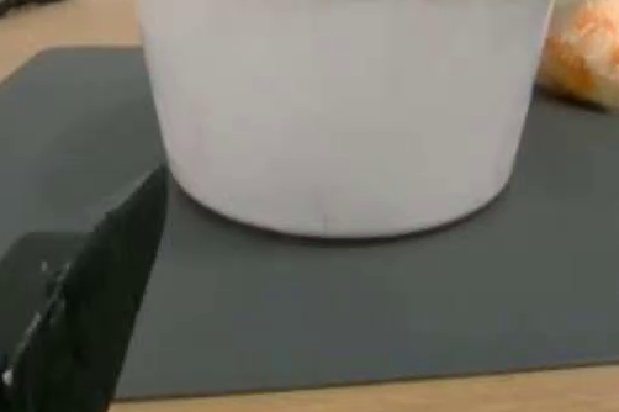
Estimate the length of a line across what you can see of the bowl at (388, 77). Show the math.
Physical size ≈ 18.1 cm
Endpoints: (148, 73), (534, 80)
Apparent size = √((534 - 148)² + (80 - 73)²) = 386 px
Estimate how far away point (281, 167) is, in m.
0.26
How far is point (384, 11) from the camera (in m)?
0.23
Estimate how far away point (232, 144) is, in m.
0.26
